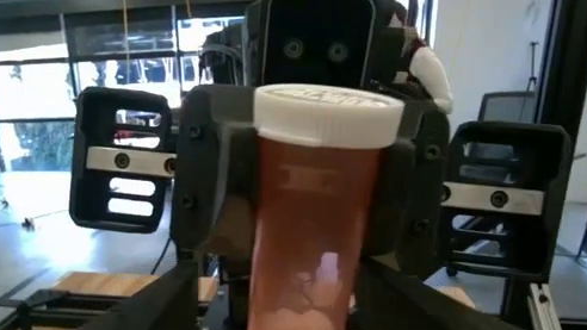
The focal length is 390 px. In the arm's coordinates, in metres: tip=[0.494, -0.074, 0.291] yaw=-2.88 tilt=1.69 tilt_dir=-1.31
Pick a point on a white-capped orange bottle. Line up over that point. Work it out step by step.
White-capped orange bottle: pixel (327, 126)
Where the gripper would land: (275, 300)
Offset right in the picture: about 0.009 m
Offset up in the picture: about -0.018 m (measured parallel to the ground, though from here the point appears above the landing spot)
Picture right, in the arm's axes = (cos(yaw), sin(yaw)) = (cos(-2.88), sin(-2.88)) = (-0.966, -0.259)
Picture up, in the arm's axes = (-sin(yaw), cos(yaw)) = (0.259, -0.966)
Move = offset right * picture right + offset up * picture up = 0.009 * (-0.966, -0.259) + (-0.018) * (0.259, -0.966) = (-0.013, 0.015) m
New position = tip + move = (0.494, -0.074) + (-0.013, 0.015) = (0.481, -0.059) m
Distance to move = sqrt((-0.013)^2 + 0.015^2) = 0.01985 m
Lined up already (within 0.02 m)? 0.01985 < 0.02, so yes
